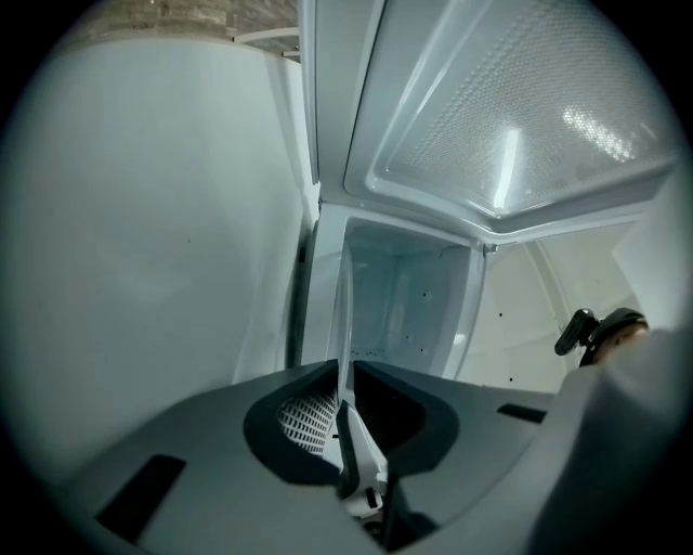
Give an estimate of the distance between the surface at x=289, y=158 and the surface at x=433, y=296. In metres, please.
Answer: I get 0.300 metres.
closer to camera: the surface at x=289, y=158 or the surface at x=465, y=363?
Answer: The surface at x=289, y=158 is closer.
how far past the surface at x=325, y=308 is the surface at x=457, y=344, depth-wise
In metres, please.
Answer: Depth difference is 0.032 metres.
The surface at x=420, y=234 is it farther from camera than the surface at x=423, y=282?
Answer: no
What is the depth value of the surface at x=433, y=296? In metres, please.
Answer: Around 0.283 metres.
